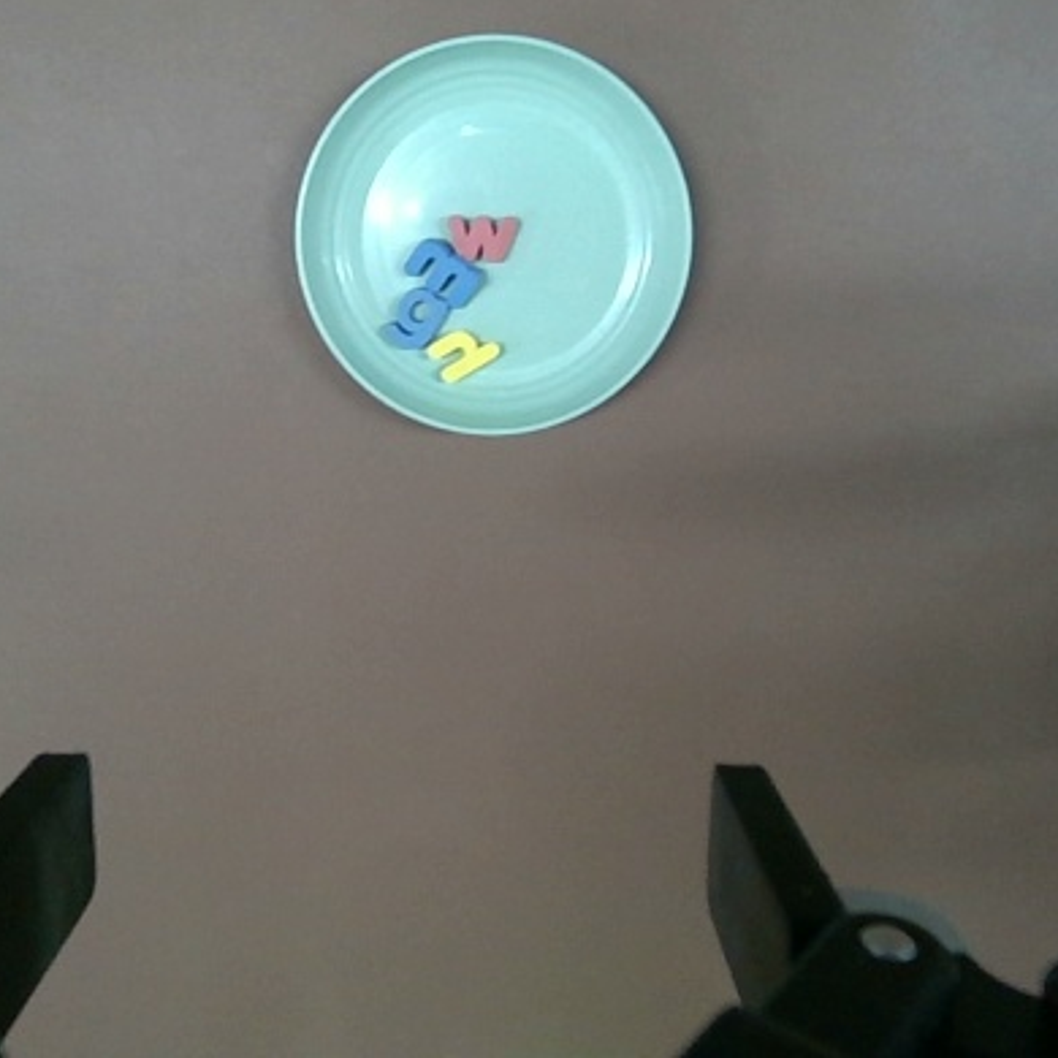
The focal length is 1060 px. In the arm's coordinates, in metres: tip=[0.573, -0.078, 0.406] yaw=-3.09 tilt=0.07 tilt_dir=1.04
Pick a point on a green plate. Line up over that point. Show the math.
Green plate: at (609, 139)
Going straight down, the gripper lands at: (477, 431)
Gap right in the picture ≈ 0.070 m
Gap up in the picture ≈ 0.147 m
Picture right, in the arm's axes = (cos(yaw), sin(yaw)) = (cos(-3.09), sin(-3.09)) = (-0.999, -0.052)
Picture up, in the arm's axes = (-sin(yaw), cos(yaw)) = (0.052, -0.999)
Move = gap right * picture right + gap up * picture up = 0.070 * (-0.999, -0.052) + 0.147 * (0.052, -0.999) = (-0.062, -0.150) m
Target = tip + move = (0.573, -0.078) + (-0.062, -0.150) = (0.511, -0.228) m
Distance to move = sqrt((-0.062)^2 + (-0.150)^2) = 0.162 m
Lined up to begin with (within 0.02 m)? 0.162 >= 0.02, so no
